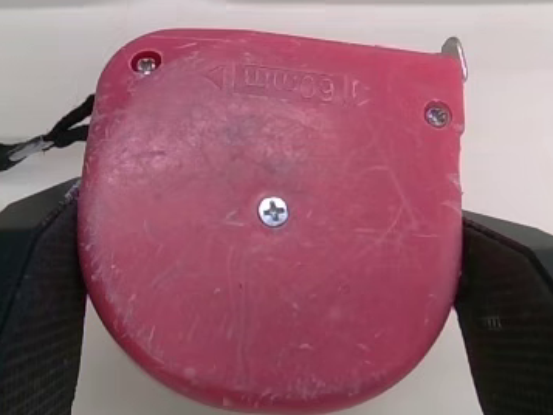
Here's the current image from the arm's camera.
camera range gap pixel x=106, y=115 over pixel x=22, y=335: 0.9 inches
depth reading for the red tape measure at x=273, y=216: 3.5 inches
farther object (pixel x=16, y=305 | pixel x=415, y=318): pixel x=415, y=318
pixel x=226, y=223 observed depth: 3.4 inches
direct distance pixel x=415, y=318–the red tape measure at x=273, y=216: 1.0 inches
pixel x=419, y=56 depth value: 3.8 inches
range to pixel x=374, y=68: 3.8 inches
